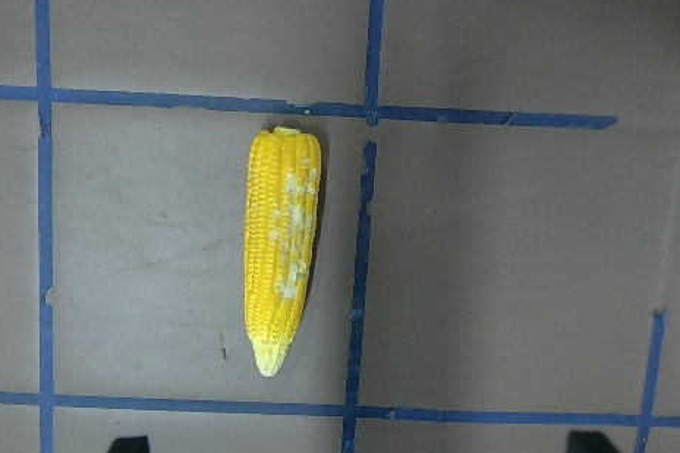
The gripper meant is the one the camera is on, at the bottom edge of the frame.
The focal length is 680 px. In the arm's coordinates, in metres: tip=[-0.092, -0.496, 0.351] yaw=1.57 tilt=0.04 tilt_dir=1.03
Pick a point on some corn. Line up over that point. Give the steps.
Corn: at (285, 170)
Spot straight below the gripper: (306, 229)
Offset right in the picture ≈ -0.013 m
Offset up in the picture ≈ 0.042 m
Picture right, in the arm's axes = (cos(yaw), sin(yaw)) = (cos(1.57), sin(1.57)) = (0.001, 1.000)
Picture up, in the arm's axes = (-sin(yaw), cos(yaw)) = (-1.000, 0.001)
Move = offset right × picture right + offset up × picture up = -0.013 × (0.001, 1.000) + 0.042 × (-1.000, 0.001) = (-0.042, -0.013) m
Goal = tip + move = (-0.092, -0.496) + (-0.042, -0.013) = (-0.134, -0.509) m
Length of the move = √((-0.042)² + (-0.013)²) = 0.044 m
Already lined up (within 0.02 m)? 0.044 ≥ 0.02, so no
